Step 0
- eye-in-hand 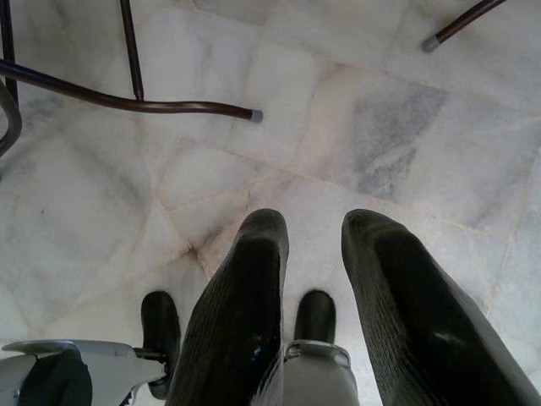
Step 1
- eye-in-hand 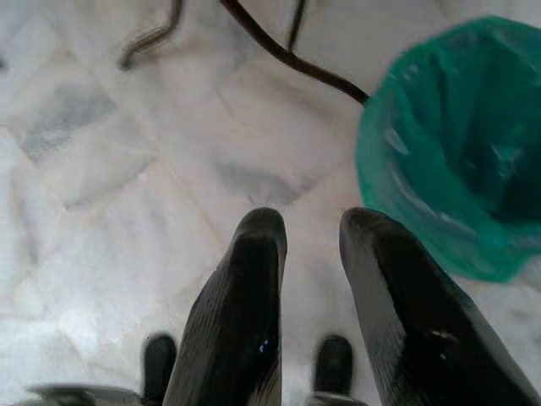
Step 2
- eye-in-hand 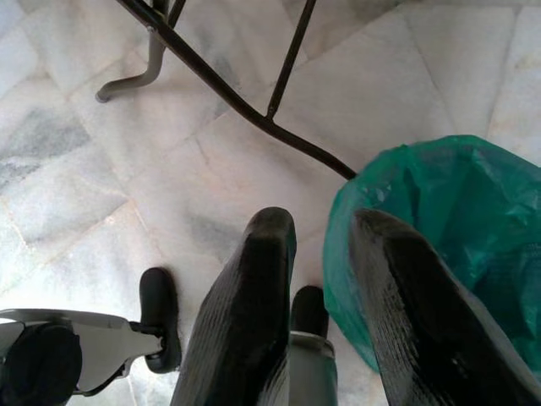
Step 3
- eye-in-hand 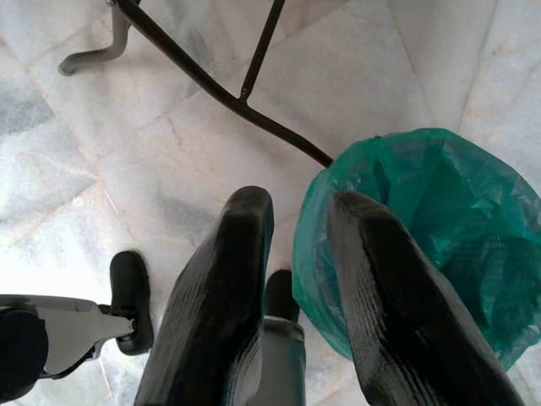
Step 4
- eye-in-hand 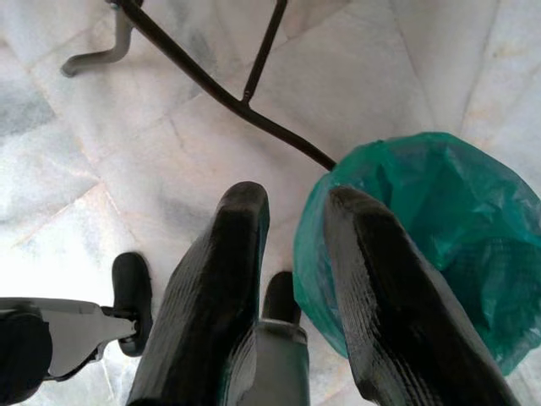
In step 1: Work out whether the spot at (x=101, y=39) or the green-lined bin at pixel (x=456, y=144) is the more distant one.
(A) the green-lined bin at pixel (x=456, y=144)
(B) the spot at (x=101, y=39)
(B) the spot at (x=101, y=39)
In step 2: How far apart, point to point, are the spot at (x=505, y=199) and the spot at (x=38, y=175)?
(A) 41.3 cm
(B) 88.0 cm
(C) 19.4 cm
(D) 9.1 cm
(B) 88.0 cm
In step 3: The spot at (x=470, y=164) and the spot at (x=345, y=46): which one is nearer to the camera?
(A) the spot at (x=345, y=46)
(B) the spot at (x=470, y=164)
(B) the spot at (x=470, y=164)
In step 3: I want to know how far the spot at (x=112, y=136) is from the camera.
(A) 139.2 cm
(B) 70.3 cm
(B) 70.3 cm
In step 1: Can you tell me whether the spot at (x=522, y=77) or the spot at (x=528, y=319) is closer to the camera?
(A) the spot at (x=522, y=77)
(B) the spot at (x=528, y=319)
(A) the spot at (x=522, y=77)
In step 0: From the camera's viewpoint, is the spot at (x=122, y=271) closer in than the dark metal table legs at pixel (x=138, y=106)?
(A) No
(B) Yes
(A) No
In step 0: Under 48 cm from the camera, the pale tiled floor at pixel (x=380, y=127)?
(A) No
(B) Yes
(A) No
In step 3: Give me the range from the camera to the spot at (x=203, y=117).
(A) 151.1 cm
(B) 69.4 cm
(B) 69.4 cm
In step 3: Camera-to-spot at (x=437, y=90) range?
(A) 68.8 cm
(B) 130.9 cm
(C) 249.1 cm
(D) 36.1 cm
(A) 68.8 cm
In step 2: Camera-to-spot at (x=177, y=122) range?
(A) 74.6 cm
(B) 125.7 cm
(A) 74.6 cm
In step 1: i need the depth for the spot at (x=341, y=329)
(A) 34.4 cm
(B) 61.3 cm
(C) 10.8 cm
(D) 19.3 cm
(B) 61.3 cm
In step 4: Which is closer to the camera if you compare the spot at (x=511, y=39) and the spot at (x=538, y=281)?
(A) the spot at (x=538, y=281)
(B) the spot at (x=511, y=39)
(A) the spot at (x=538, y=281)
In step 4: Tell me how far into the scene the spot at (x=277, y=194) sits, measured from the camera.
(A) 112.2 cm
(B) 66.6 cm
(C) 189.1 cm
(B) 66.6 cm
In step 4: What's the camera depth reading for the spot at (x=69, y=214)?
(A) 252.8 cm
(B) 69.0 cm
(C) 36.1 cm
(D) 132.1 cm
(B) 69.0 cm
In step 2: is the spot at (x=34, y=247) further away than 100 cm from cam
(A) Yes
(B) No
(B) No
